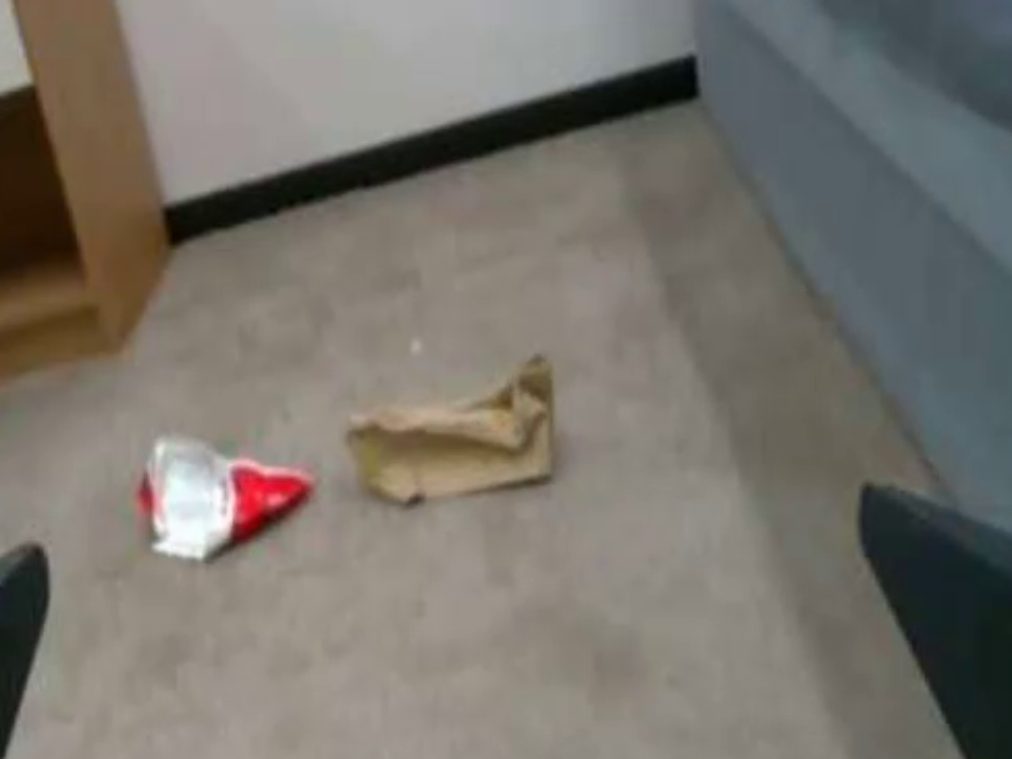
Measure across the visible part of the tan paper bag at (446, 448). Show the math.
Real span ~ 17.2 cm
Edges: (361, 477), (554, 413)
Apparent span = sqrt((554 - 361)**2 + (477 - 413)**2) = 203 px
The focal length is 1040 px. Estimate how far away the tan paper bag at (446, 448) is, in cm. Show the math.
Distance from the camera = focal length * real span / apparent span = 1040 * 17.2 / 203 = 88.1 cm
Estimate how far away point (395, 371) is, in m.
1.084
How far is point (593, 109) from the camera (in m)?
1.512
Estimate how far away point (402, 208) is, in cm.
146.5
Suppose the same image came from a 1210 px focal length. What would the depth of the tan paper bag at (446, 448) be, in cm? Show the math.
Distance from the camera = focal length * real span / apparent span = 1210 * 17.2 / 203 = 102.5 cm
